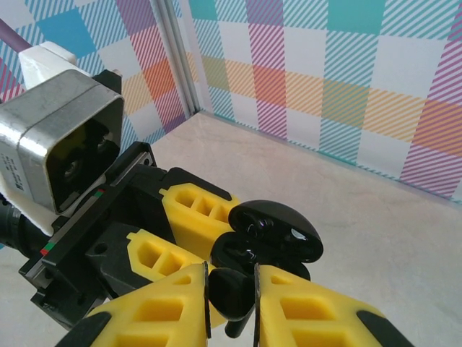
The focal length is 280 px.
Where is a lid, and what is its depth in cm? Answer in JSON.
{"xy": [270, 222], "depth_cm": 13.3}
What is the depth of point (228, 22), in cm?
61.5
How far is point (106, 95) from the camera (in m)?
0.104
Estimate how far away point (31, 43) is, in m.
0.545
